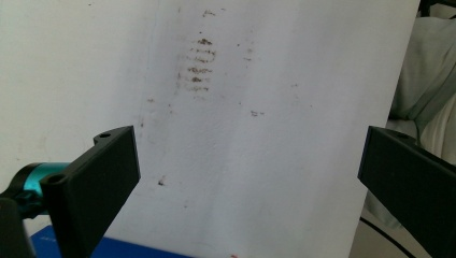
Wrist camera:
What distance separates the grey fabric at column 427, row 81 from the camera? 39.0 cm
